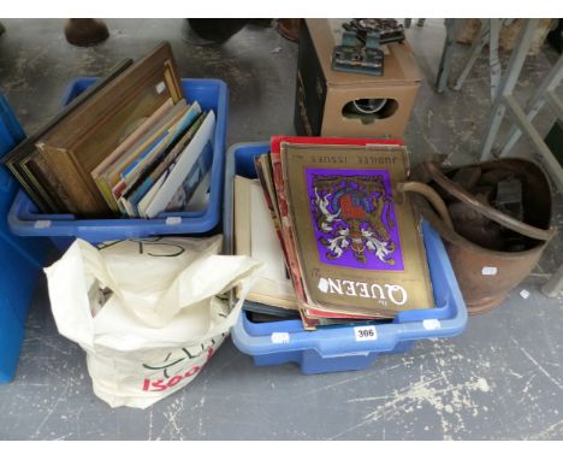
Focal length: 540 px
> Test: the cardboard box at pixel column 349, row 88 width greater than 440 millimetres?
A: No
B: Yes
A
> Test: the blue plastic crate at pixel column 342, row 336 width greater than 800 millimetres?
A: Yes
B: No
B
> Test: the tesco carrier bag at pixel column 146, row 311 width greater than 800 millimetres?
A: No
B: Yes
A
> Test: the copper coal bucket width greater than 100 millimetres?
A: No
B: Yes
B
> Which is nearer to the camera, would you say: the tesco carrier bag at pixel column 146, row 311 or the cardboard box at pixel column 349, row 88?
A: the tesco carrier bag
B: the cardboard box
A
